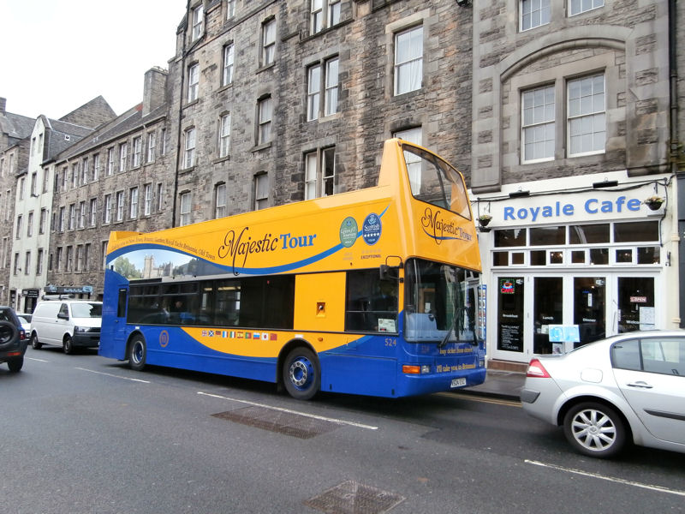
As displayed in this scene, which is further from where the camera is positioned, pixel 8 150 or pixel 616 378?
pixel 8 150

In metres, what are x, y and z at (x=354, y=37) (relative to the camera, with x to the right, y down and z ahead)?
(0.41, -7.85, 17.62)

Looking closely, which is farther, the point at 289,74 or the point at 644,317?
the point at 289,74

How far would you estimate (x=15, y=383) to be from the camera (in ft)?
34.3

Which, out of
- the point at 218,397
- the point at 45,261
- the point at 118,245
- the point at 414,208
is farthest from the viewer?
the point at 45,261

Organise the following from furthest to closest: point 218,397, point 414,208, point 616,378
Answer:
point 218,397
point 414,208
point 616,378

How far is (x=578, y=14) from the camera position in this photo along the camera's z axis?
12453 millimetres

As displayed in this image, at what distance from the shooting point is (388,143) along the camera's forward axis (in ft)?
27.1

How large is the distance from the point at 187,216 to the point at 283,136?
8.21 meters

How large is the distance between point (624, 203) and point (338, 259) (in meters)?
7.16

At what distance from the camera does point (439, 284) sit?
7977mm

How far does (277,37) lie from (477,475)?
20.0 meters

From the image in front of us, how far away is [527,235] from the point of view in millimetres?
12844

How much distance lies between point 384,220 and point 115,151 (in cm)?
3102

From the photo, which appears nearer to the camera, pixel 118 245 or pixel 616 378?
pixel 616 378

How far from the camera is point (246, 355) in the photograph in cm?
993

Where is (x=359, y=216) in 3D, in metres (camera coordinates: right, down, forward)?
(0.28, -0.68, 8.20)

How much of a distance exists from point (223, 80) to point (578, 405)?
2256 cm

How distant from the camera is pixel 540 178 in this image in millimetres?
12617

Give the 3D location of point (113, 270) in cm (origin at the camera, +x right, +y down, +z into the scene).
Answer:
(-684, 40, 1472)

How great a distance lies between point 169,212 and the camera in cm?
2597

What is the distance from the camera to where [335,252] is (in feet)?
27.8

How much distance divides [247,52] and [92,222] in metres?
19.5
